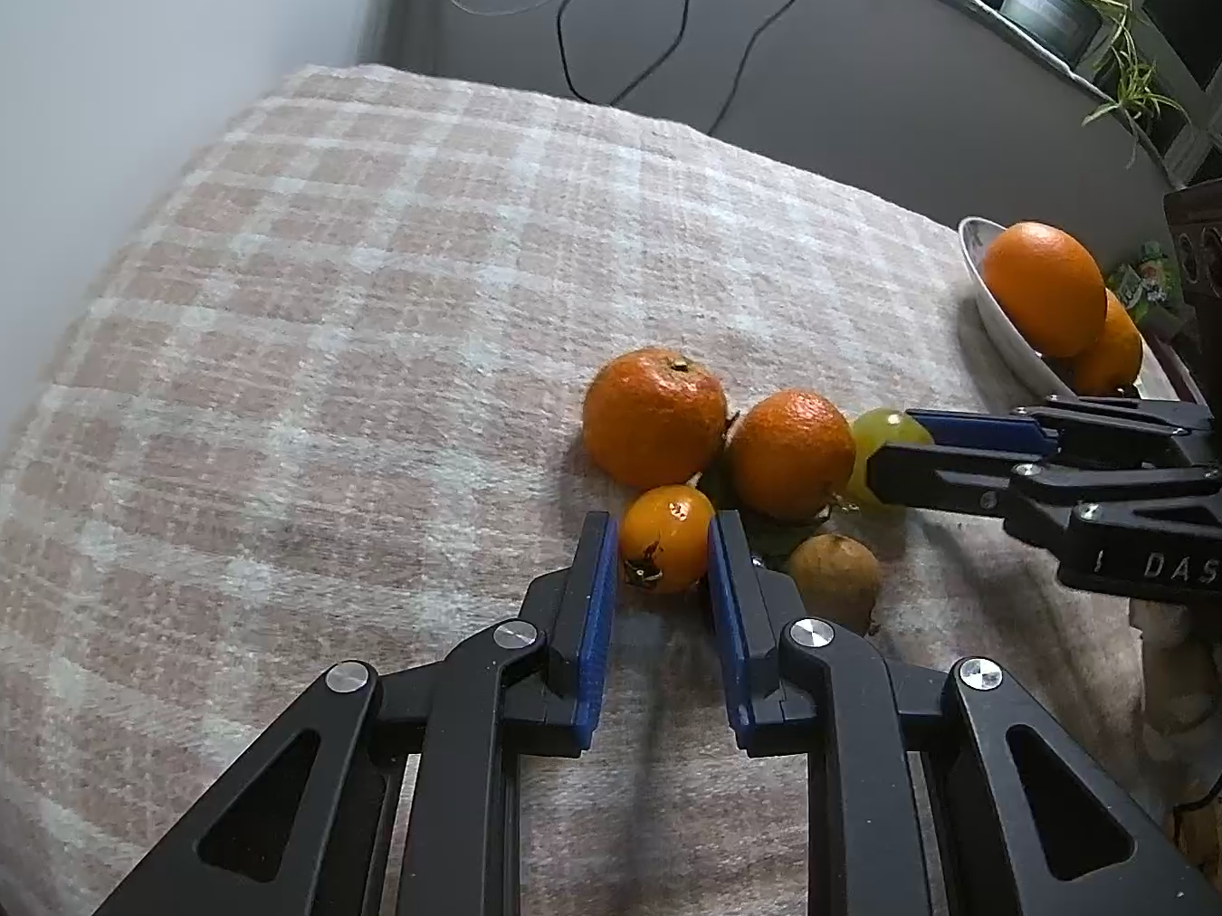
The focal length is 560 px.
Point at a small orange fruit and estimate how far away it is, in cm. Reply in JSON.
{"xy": [665, 537], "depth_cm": 12.1}
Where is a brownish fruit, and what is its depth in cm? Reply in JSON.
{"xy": [835, 577], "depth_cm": 12.7}
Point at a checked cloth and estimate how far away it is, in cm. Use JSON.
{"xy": [357, 326], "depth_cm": 15.3}
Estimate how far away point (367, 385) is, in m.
0.142
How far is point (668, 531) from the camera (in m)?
0.122
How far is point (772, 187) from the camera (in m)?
0.304
